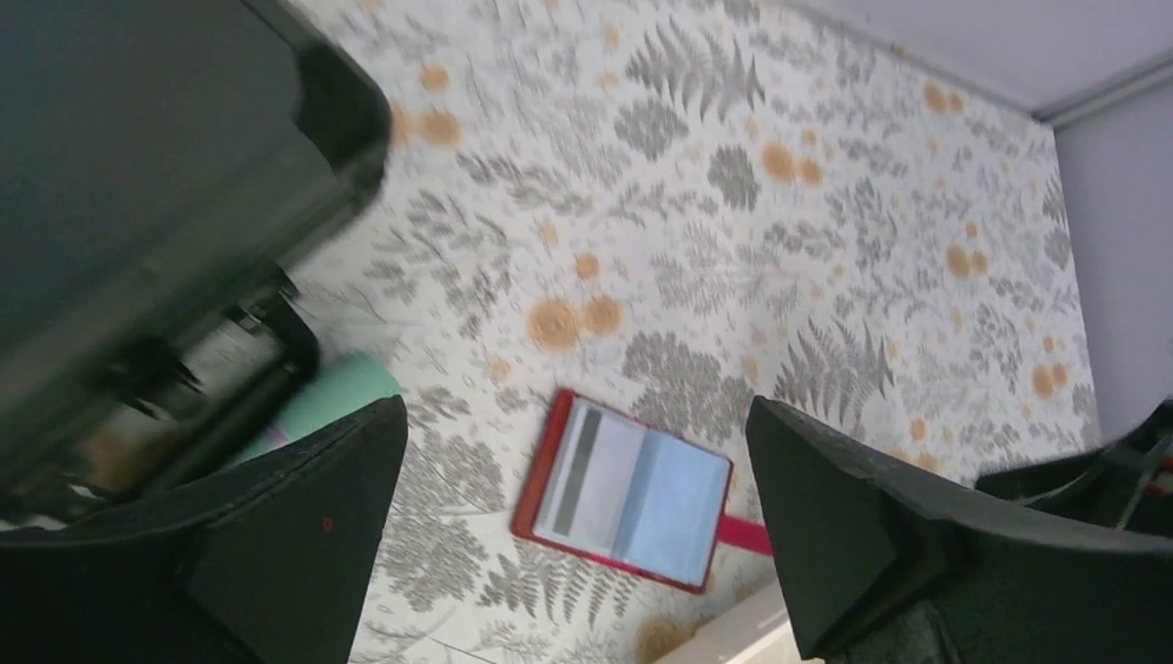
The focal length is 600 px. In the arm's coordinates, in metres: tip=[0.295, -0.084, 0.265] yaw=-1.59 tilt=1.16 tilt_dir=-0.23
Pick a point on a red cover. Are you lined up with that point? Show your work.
Red cover: pixel (551, 439)
Spot straight below the gripper: (412, 456)
Offset right in the image ≈ 0.090 m
Offset up in the image ≈ 0.014 m
Image right, in the arm's axes = (cos(yaw), sin(yaw)) = (cos(-1.59), sin(-1.59)) = (-0.019, -1.000)
Image up, in the arm's axes = (-sin(yaw), cos(yaw)) = (1.000, -0.019)
Move = offset right * image right + offset up * image up = 0.090 * (-0.019, -1.000) + 0.014 * (1.000, -0.019) = (0.012, -0.090) m
Goal = tip + move = (0.295, -0.084) + (0.012, -0.090) = (0.307, -0.174) m
Distance to move = sqrt(0.012^2 + (-0.090)^2) = 0.091 m
Lined up (within 0.02 m)? 0.091 >= 0.02, so no
